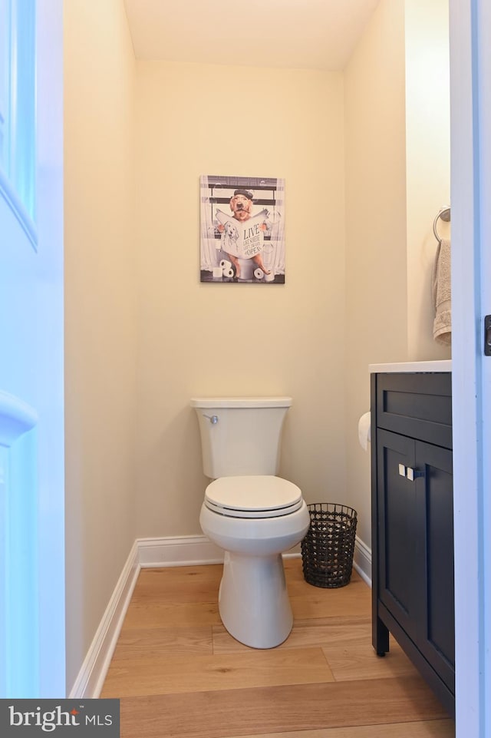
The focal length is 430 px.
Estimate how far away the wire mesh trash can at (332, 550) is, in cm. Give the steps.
Edges: (332, 503), (324, 588)
True span ≈ 37.4 cm
Span in the image = √((332 - 324)² + (588 - 503)²) = 85 px
Depth = focal length × true span / span in the image = 430 × 37.4 / 85 = 189.2 cm
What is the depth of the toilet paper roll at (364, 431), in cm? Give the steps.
Edges: (365, 412), (365, 451)
True span ≈ 13.6 cm
Span in the image = 451 - 412 = 39 px
Depth = focal length × true span / span in the image = 430 × 13.6 / 39 = 149.9 cm
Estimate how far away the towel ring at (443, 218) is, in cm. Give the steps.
Edges: (449, 206), (434, 238)
True span ≈ 12.6 cm
Span in the image = √((449 - 434)² + (238 - 206)²) = 35 px
Depth = focal length × true span / span in the image = 430 × 12.6 / 35 = 154.8 cm
